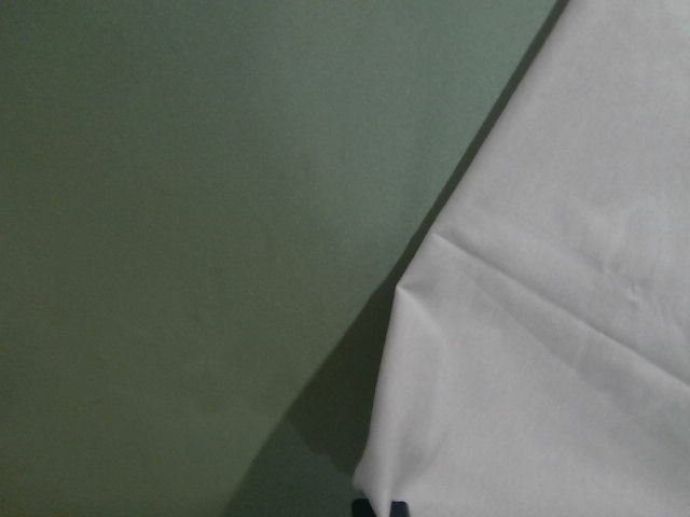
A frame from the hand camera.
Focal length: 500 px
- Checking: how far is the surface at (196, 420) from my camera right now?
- I'd estimate 18.0 cm.
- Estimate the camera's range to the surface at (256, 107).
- It's roughly 18.0 cm from the lens.
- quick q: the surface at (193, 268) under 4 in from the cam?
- no
